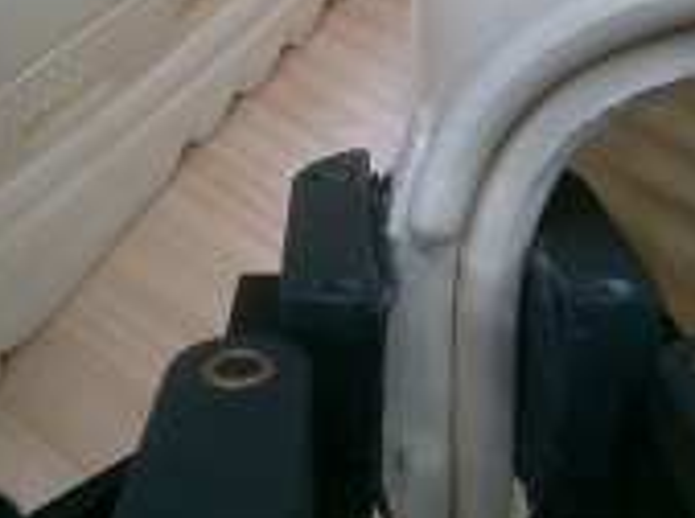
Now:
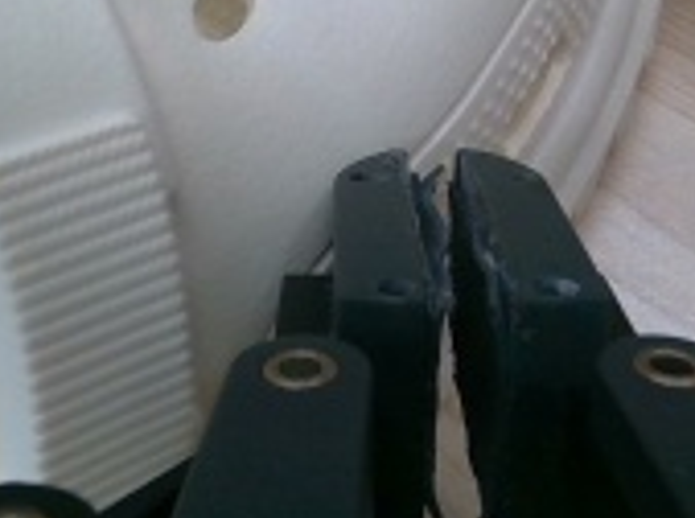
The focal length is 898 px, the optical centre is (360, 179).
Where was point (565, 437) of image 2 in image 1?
on the gripper
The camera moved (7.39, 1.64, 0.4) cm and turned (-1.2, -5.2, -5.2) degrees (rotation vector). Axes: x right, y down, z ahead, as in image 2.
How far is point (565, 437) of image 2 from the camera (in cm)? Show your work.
In image 1: it moves with the camera, so can't triangulate
Estimated depth ≈ 7.6 cm
